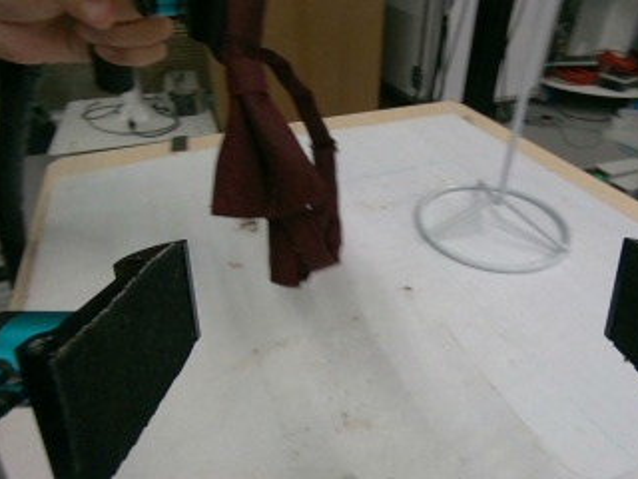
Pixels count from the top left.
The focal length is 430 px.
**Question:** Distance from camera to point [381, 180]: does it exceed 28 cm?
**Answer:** Yes

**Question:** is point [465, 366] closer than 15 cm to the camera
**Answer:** No

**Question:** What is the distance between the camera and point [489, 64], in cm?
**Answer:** About 131.3 cm

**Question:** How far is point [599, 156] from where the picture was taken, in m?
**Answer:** About 2.066 m

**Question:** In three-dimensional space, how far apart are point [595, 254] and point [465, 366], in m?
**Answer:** About 0.176 m

